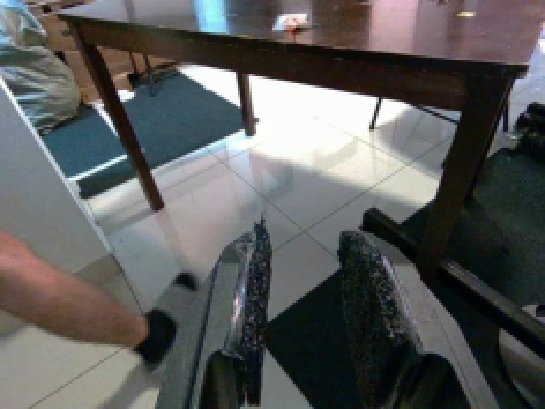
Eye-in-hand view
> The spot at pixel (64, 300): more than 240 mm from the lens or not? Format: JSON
{"estimate": true}
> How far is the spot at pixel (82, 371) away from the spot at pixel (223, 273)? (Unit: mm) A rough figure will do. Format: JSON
{"estimate_mm": 964}
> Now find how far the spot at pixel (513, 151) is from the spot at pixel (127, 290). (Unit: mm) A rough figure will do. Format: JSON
{"estimate_mm": 1365}
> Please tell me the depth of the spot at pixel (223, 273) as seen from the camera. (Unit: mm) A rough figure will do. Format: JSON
{"estimate_mm": 82}
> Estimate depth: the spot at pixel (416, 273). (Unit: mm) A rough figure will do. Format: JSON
{"estimate_mm": 81}
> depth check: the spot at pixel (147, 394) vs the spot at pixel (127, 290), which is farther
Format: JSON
{"estimate": "spot at pixel (127, 290)"}
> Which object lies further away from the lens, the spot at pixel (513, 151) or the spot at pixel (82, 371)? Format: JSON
{"estimate": "spot at pixel (513, 151)"}
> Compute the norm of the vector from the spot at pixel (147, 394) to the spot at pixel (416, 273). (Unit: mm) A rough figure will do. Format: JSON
{"estimate_mm": 874}
